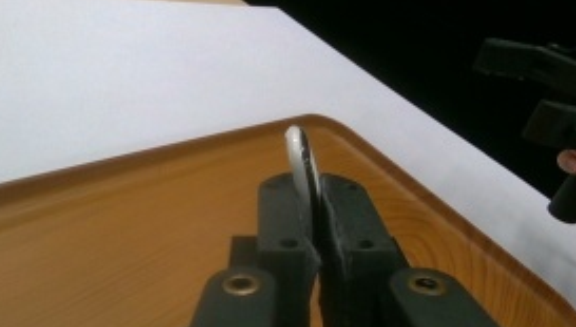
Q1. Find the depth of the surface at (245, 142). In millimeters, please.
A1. 339

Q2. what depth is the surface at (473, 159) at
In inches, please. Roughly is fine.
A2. 21

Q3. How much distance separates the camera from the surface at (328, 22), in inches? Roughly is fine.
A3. 52

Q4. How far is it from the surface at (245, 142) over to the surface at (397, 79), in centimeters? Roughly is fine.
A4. 97

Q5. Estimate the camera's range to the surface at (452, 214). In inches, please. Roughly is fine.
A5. 15

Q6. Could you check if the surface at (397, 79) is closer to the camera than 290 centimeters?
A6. yes

